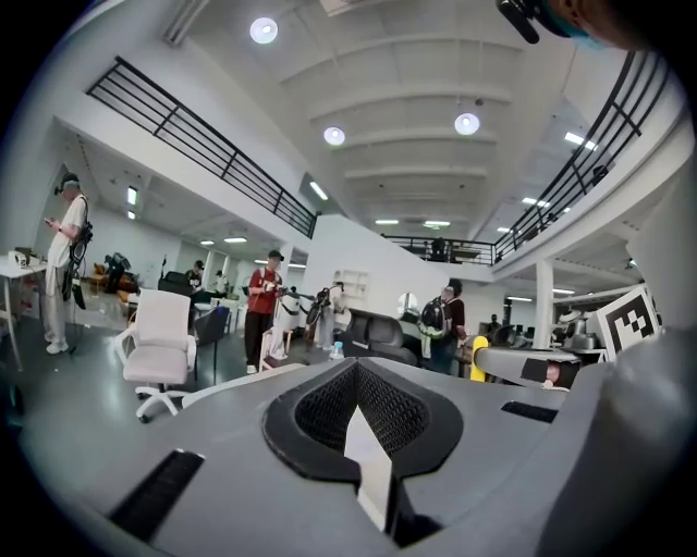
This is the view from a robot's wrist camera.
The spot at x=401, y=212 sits 7466 millimetres from the camera.
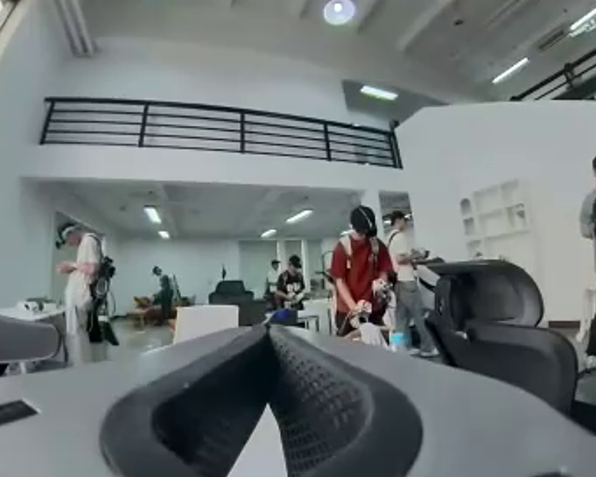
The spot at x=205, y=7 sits 3732 millimetres from the camera.
